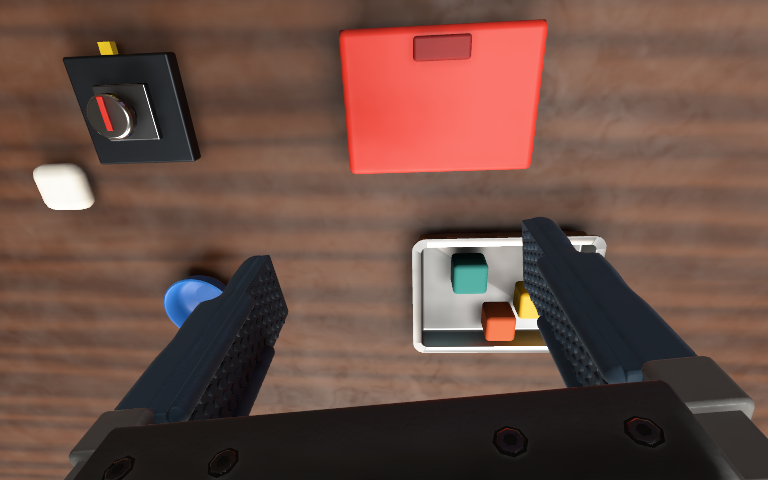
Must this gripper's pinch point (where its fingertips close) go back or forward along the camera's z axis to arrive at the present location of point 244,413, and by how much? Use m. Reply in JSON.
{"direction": "back", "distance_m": 0.040}

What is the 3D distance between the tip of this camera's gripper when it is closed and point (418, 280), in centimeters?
31.9

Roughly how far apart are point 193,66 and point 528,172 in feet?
1.230

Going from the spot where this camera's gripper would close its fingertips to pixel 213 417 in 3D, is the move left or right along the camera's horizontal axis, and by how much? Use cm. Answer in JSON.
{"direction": "left", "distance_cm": 4.9}

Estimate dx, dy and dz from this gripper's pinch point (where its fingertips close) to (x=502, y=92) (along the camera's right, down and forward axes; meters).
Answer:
(0.102, -0.144, 0.201)

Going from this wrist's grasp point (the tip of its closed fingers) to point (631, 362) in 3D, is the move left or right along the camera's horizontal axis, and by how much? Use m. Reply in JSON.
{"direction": "right", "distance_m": 0.043}

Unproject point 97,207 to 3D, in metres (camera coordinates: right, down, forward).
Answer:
(-0.352, -0.040, 0.483)

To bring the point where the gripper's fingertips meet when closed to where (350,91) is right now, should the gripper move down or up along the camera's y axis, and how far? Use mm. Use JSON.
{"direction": "up", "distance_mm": 147}

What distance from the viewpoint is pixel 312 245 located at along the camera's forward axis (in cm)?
49.3

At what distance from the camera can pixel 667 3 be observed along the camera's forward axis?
14.33 inches

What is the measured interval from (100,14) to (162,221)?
223 mm

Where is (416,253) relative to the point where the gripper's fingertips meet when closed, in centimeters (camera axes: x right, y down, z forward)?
(3.2, 0.4, 29.9)

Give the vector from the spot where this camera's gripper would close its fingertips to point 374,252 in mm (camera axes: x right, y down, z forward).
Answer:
(-17, 4, 340)

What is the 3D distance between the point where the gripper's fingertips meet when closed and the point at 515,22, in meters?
0.285

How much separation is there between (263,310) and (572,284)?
10.0 cm

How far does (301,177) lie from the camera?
1.490 feet

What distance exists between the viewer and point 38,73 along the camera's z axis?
0.416 meters

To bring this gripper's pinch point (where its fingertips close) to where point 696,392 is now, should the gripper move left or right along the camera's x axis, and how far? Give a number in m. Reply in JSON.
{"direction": "right", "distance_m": 0.048}

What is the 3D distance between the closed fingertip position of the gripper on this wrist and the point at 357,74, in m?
0.257

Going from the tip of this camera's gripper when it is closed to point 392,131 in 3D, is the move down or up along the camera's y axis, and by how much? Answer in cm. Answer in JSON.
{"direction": "up", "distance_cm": 11.4}
